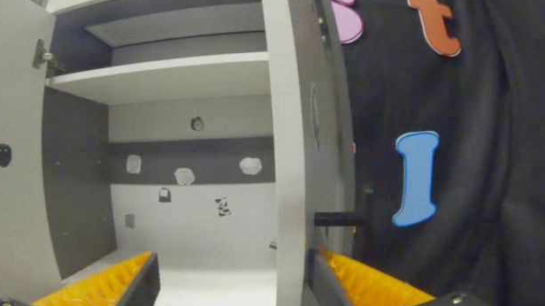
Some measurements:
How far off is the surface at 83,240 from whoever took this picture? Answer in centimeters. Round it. 50 centimeters
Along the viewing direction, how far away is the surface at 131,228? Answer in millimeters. 648 millimeters
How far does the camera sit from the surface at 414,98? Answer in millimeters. 650 millimeters
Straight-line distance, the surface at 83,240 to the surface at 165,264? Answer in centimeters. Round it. 19 centimeters
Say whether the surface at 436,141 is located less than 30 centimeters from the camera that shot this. nope
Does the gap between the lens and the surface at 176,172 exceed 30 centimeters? yep
